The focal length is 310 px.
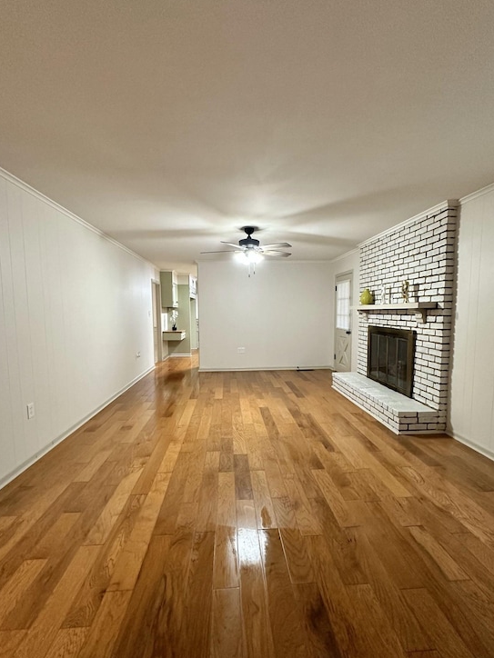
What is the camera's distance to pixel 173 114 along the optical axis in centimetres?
174

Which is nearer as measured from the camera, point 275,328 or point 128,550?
point 128,550

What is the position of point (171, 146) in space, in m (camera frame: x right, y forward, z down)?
(-0.49, 2.08, -1.19)

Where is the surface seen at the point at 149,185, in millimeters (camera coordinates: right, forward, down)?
(-832, 2710, -1223)

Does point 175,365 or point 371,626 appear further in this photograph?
point 175,365

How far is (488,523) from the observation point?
1888 mm

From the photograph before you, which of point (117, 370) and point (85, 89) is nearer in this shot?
point (85, 89)

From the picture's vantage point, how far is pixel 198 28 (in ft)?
4.03

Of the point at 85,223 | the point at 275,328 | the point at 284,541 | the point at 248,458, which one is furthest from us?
the point at 275,328

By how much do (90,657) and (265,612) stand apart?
2.29ft

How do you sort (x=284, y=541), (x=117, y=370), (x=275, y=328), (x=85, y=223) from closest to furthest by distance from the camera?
(x=284, y=541) < (x=85, y=223) < (x=117, y=370) < (x=275, y=328)

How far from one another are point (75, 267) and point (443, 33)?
12.0ft

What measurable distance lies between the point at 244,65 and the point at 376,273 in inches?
159

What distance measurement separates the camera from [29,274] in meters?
2.74

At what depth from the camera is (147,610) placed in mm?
1346

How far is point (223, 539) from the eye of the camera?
69.9 inches

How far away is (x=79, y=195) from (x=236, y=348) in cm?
455

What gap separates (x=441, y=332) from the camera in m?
3.33

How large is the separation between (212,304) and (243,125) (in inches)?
200

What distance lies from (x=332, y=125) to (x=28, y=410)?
3136 millimetres

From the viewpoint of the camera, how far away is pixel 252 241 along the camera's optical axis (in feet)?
13.6

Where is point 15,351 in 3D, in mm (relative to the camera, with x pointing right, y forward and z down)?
(-1856, 2503, 182)

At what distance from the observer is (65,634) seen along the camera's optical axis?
4.06 ft
